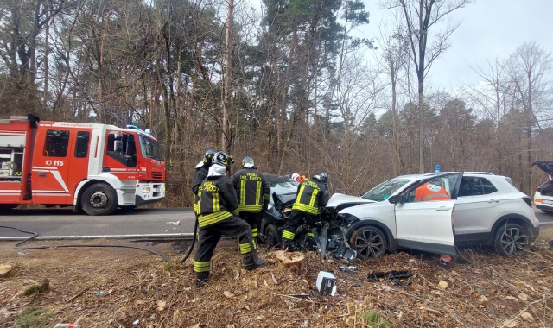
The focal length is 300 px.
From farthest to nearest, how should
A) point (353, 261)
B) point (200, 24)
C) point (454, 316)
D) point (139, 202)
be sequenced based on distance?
point (200, 24) → point (139, 202) → point (353, 261) → point (454, 316)

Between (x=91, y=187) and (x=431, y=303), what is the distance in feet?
30.1

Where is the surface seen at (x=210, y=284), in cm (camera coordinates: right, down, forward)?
(-80, 147, 367)

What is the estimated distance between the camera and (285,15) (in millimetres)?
16906

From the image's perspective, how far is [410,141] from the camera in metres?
15.6

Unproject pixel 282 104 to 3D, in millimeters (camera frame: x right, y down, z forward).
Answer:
(380, -3524, 17688)

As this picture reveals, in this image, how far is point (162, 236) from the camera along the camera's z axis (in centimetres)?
649

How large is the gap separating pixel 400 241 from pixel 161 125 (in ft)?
48.0

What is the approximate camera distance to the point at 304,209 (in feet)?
16.4

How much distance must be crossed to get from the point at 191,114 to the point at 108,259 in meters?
11.2

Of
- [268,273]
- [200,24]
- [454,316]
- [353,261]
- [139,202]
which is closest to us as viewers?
[454,316]

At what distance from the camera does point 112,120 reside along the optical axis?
1542 cm

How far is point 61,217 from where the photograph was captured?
855cm

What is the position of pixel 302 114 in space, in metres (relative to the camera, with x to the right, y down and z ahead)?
(1.55, -2.93, 17.77)

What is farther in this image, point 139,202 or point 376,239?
point 139,202

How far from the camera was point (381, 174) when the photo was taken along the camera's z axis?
549 inches

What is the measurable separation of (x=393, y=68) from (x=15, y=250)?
54.3 ft

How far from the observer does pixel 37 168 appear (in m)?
8.68

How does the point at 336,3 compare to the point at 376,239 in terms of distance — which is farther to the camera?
the point at 336,3

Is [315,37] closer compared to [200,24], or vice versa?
[200,24]

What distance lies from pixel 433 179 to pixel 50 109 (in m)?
17.3

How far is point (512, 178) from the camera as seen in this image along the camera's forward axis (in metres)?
17.7

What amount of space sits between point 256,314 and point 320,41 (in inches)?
718
